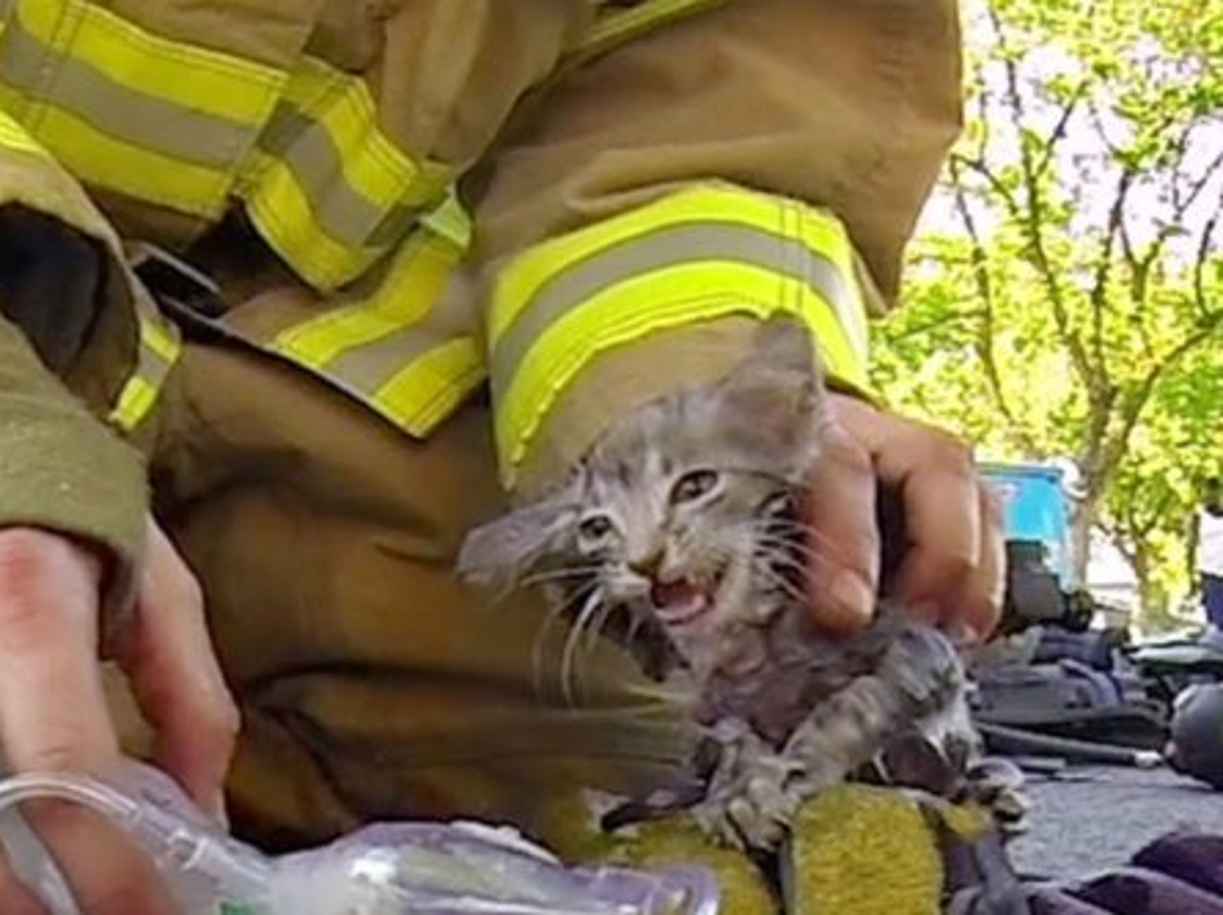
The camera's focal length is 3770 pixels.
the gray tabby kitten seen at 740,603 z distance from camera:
1.23 m.
